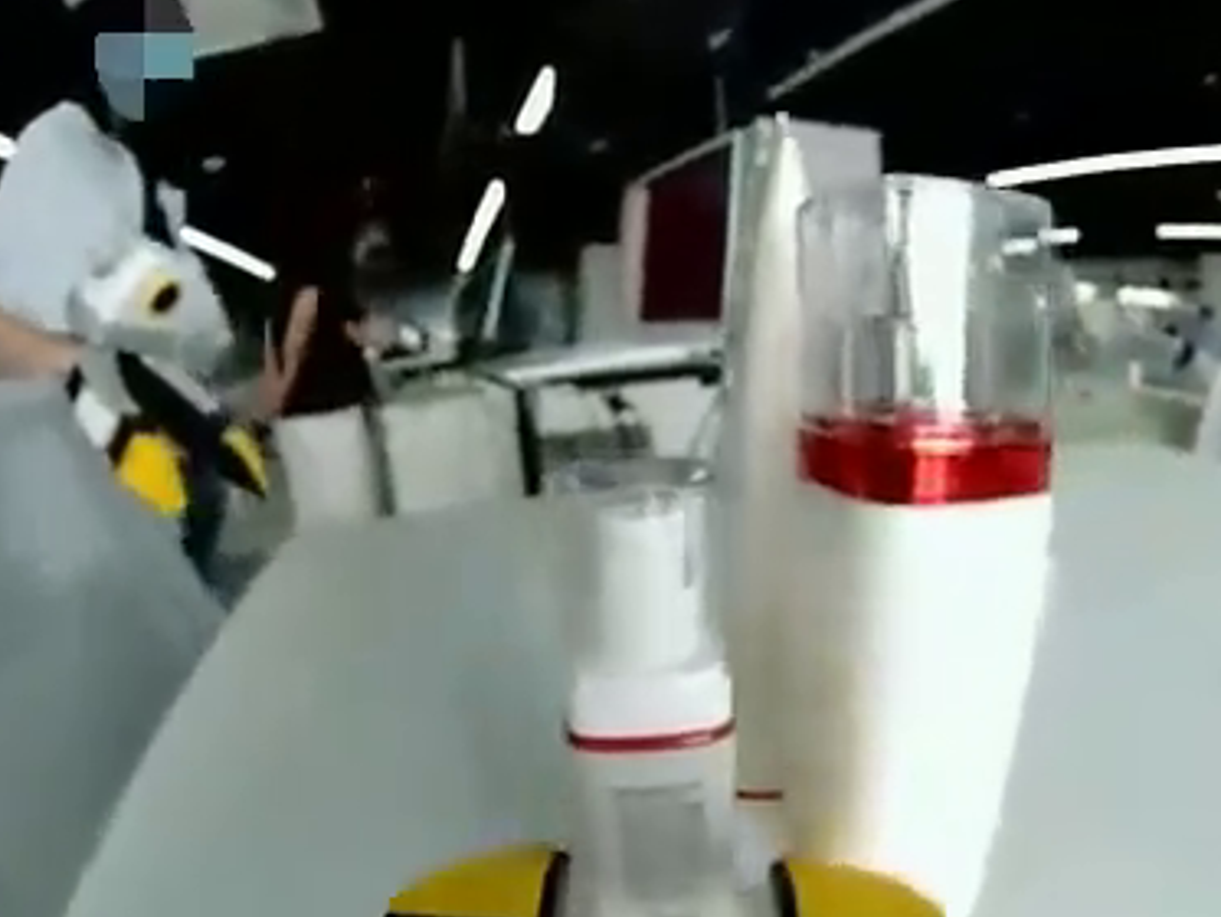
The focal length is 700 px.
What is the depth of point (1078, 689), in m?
0.258
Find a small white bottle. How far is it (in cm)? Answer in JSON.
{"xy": [649, 709], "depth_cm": 10.7}
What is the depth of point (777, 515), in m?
0.125
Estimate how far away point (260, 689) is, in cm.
28.6
